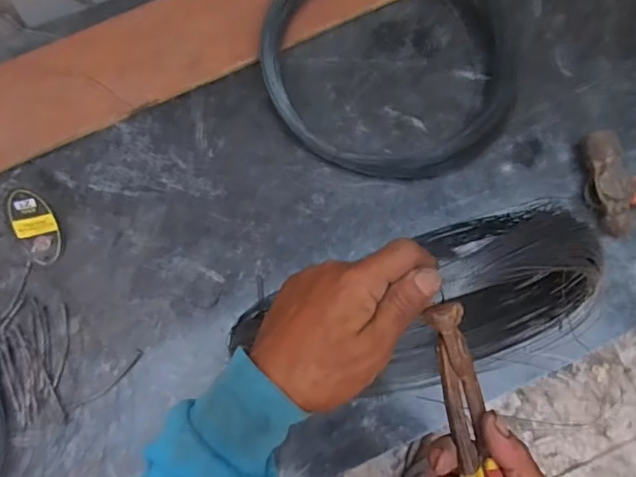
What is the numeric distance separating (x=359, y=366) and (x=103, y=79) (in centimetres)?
51.3

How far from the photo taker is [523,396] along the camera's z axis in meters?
1.307

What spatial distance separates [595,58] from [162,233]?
544 millimetres

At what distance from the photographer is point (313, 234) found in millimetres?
635

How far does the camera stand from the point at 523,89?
0.671 m

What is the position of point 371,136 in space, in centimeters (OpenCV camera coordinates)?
(6.2, -11.8, 66.5)

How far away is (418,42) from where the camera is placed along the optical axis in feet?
2.253

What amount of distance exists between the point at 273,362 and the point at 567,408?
120.6 centimetres

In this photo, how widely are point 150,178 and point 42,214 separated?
11.7 centimetres

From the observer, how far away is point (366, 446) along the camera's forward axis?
1.932 ft

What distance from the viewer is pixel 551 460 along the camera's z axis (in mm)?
1268

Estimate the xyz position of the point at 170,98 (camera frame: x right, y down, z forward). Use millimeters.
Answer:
(-173, -164, 676)

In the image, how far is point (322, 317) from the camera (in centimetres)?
31.5

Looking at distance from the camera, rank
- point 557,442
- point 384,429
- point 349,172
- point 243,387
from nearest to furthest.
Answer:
point 243,387 < point 384,429 < point 349,172 < point 557,442

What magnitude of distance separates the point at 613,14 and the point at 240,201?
19.73 inches

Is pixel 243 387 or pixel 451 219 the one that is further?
pixel 451 219

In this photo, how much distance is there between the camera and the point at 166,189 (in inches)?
25.71

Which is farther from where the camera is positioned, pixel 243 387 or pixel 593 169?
pixel 593 169

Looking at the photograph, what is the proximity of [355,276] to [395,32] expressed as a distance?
0.466 m

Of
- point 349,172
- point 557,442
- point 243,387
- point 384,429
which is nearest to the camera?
point 243,387

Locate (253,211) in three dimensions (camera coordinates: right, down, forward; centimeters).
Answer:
(-7.2, -3.1, 64.7)

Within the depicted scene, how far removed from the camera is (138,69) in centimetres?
67.0

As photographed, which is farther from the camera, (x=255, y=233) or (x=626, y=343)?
(x=626, y=343)
